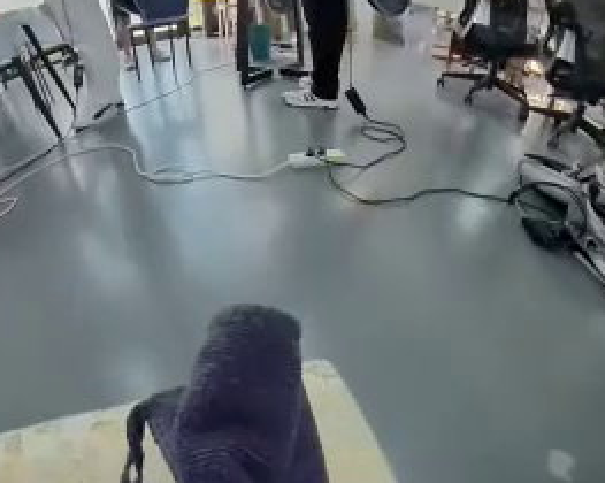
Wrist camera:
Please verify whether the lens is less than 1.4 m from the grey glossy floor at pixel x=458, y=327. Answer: Yep.
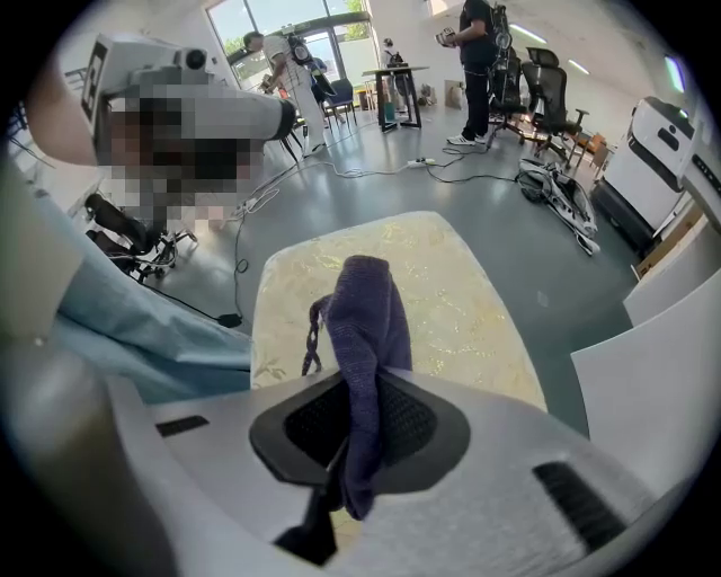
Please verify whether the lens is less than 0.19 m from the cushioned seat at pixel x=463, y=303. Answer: Yep.
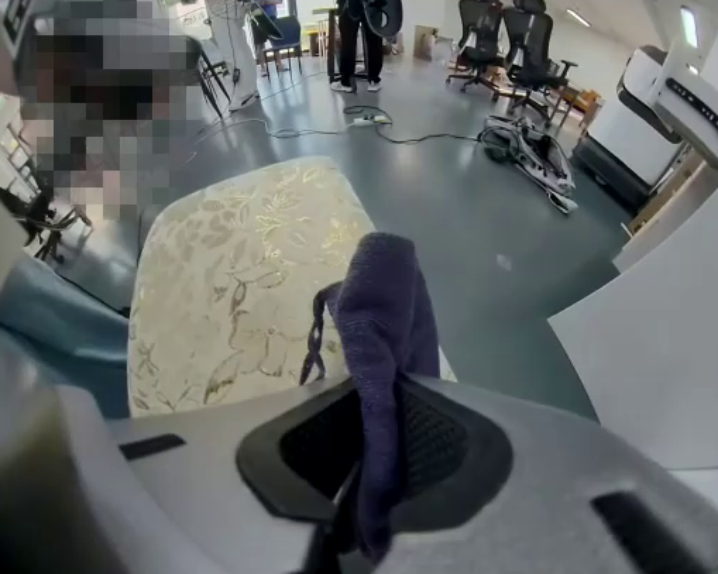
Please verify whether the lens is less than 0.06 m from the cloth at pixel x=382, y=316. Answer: Nope.
